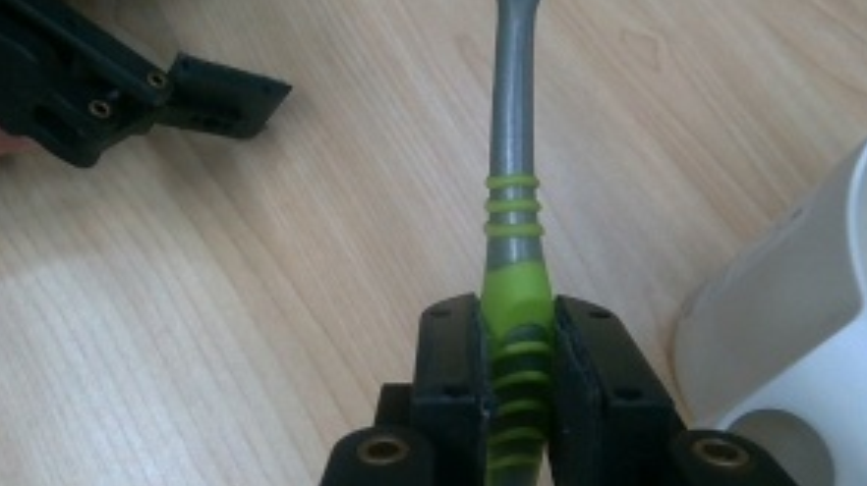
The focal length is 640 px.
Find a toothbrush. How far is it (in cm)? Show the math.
Pixel: (517, 310)
Edge pixels: (486, 323), (554, 325)
Apparent span = √((554 - 486)² + (325 - 323)²) = 68 px
Real span ≈ 1.1 cm
Depth = focal length · real span / apparent span = 640 · 1.1 / 68 = 10.4 cm
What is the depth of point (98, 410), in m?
0.20
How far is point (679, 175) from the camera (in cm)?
22.8
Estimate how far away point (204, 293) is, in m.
0.21
